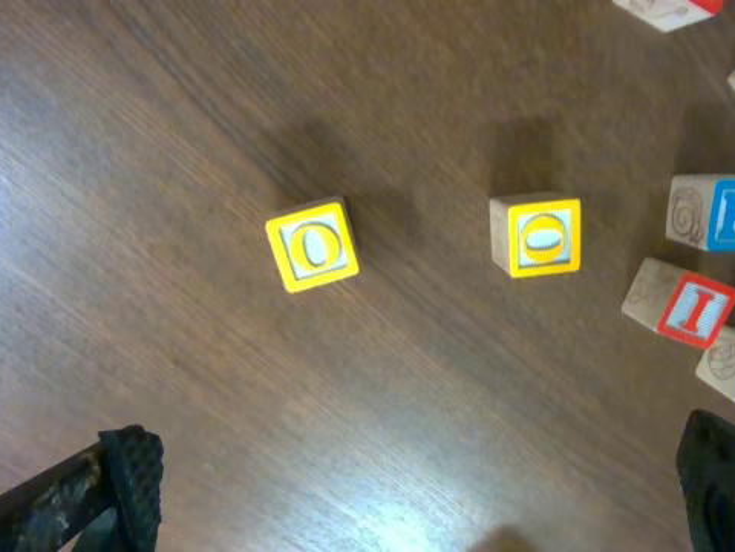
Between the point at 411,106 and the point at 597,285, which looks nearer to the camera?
the point at 411,106

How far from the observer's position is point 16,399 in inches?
9.74

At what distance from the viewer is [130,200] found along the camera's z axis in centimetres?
22.6

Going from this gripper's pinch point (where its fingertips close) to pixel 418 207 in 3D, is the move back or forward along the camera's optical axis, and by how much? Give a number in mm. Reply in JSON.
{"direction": "forward", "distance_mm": 133}

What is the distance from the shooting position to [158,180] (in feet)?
0.733

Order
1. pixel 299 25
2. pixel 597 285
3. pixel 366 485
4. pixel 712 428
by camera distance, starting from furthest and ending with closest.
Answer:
pixel 366 485 → pixel 597 285 → pixel 299 25 → pixel 712 428

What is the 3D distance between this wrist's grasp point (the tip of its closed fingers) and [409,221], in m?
0.147

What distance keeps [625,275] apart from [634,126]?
7.1 centimetres

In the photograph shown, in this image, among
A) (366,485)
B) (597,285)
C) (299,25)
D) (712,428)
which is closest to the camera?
(712,428)

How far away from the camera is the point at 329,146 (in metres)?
0.221

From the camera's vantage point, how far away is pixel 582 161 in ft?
0.733

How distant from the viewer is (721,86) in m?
0.216

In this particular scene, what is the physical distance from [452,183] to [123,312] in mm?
163

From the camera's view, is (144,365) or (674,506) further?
(674,506)

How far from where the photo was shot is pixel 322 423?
25.3cm

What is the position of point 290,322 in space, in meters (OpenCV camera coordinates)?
(-0.036, 0.022, 0.240)

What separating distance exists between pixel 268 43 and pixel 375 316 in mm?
128

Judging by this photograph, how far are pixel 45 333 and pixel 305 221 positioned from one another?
0.459ft

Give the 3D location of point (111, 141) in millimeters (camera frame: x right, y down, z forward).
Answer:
(-109, -57, 220)

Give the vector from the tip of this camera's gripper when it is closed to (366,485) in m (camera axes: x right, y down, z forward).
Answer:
(-0.006, 0.076, 0.167)

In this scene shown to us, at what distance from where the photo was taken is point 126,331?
0.240 m

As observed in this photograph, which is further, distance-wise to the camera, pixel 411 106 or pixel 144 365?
pixel 144 365

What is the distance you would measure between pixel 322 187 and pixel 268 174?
0.024m

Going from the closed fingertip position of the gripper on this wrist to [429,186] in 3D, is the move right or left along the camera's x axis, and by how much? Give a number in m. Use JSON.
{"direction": "right", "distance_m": 0.022}

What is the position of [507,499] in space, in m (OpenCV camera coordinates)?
(0.077, 0.122, 0.266)

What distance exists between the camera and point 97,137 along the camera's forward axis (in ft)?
0.719

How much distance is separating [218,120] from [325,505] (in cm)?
19.8
